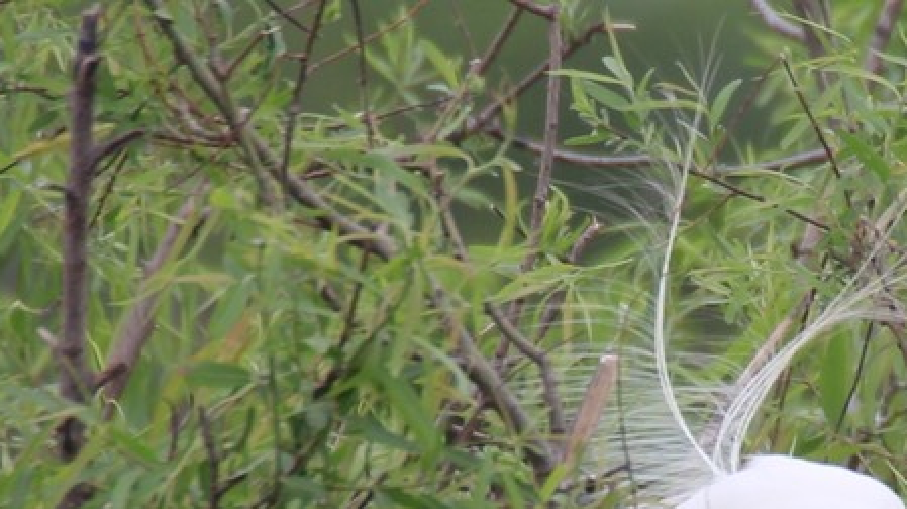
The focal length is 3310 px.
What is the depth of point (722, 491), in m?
3.28
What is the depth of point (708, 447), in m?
3.41
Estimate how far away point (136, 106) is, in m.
2.74
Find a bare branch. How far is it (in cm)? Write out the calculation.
Position in the image: (546, 146)
Edge pixels: (554, 429), (558, 21)
Span in pixels = √((558 - 554)² + (429 - 21)²) = 408 px
Physical span ≈ 40.8 cm
Distance = focal length · physical span / span in pixels = 3310 · 40.8 / 408 = 331.0 cm
